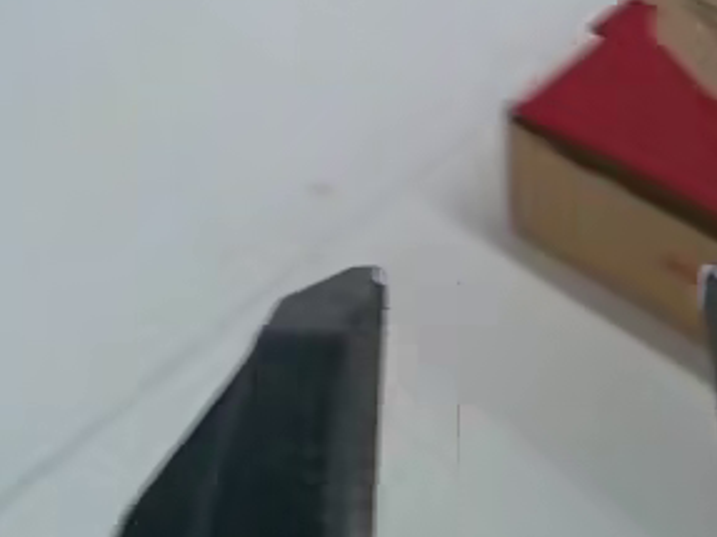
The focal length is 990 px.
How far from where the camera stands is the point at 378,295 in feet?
0.292

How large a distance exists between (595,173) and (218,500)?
15.5cm

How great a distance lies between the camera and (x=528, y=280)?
0.735ft

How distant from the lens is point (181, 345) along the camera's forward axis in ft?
0.730

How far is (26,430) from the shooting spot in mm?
213

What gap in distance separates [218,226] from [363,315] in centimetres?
16.6

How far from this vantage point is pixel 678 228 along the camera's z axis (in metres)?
0.194

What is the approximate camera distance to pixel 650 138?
0.196 m

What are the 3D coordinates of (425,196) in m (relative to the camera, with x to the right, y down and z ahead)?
(0.017, -0.018, 0.243)

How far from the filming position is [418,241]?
9.23 inches

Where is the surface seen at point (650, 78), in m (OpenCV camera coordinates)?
(0.063, -0.041, 0.206)

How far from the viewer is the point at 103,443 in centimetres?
20.8

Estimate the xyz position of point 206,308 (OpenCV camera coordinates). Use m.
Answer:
(-0.034, 0.009, 0.228)

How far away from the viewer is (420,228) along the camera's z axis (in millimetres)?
237
